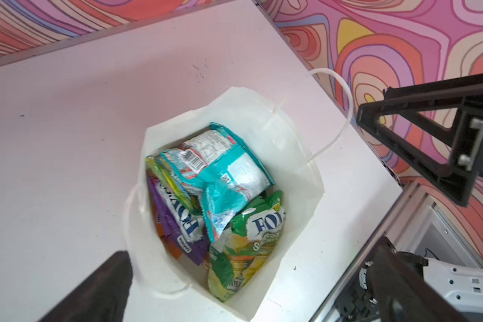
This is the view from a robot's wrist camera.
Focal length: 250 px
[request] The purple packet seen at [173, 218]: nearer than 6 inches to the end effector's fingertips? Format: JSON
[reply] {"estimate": false}
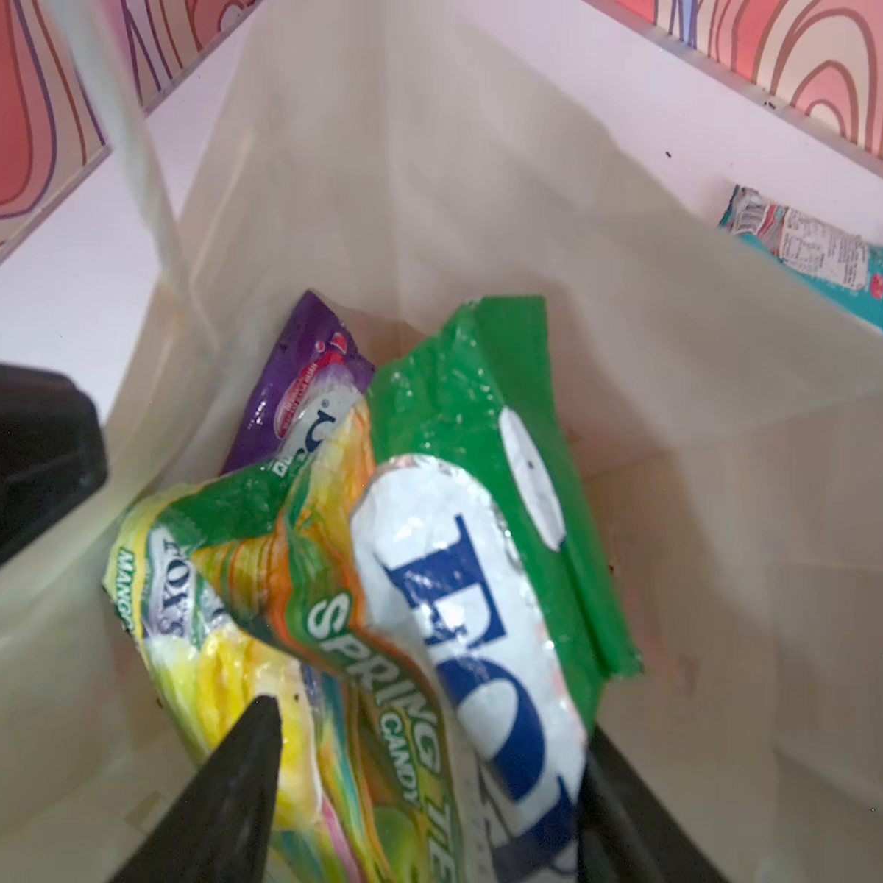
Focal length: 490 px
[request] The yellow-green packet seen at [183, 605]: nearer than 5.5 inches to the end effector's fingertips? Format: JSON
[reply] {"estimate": true}
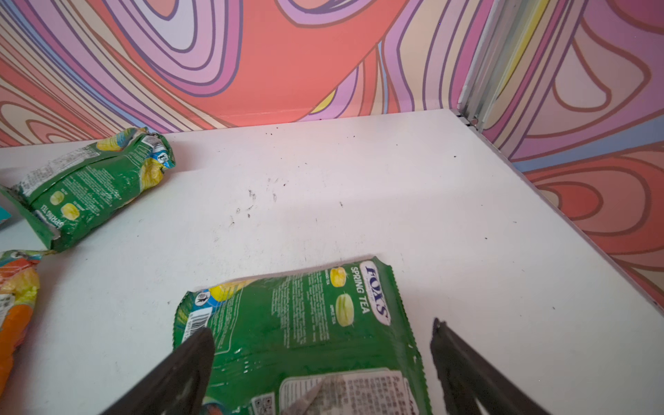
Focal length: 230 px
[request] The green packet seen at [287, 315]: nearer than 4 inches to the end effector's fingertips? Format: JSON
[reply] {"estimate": true}
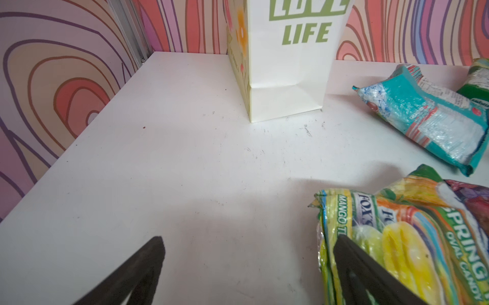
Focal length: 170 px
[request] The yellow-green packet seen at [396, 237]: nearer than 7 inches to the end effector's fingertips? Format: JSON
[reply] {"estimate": true}
